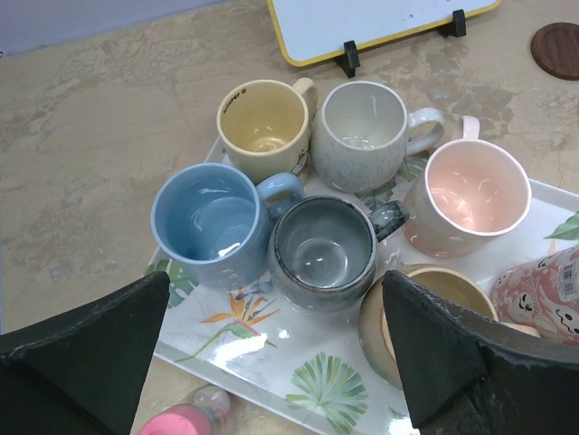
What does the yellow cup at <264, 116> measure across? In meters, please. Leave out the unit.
0.078
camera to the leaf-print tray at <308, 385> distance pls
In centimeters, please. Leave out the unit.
32.2
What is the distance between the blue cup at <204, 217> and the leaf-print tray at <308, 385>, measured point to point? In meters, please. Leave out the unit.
0.189
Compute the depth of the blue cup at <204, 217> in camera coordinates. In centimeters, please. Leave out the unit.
35.5
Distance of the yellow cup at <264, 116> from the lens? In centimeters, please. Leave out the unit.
34.9
